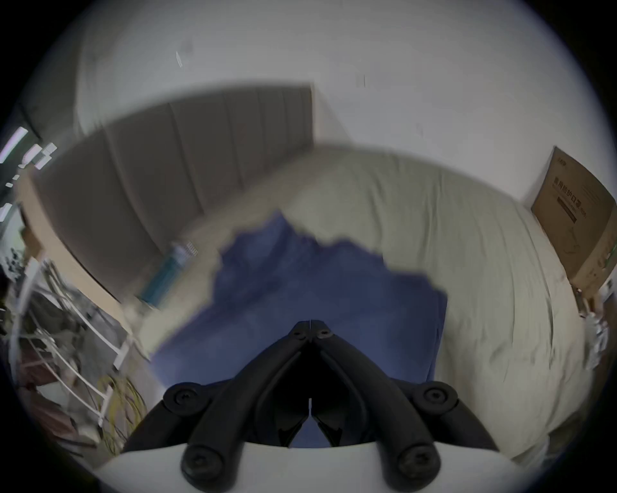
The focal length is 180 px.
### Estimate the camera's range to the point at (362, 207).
38.9cm

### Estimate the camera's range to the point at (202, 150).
36.5cm

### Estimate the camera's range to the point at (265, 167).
56.8cm

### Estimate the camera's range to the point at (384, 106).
69.5cm

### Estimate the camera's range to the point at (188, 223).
38.5cm

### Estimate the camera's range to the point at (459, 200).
42.1cm

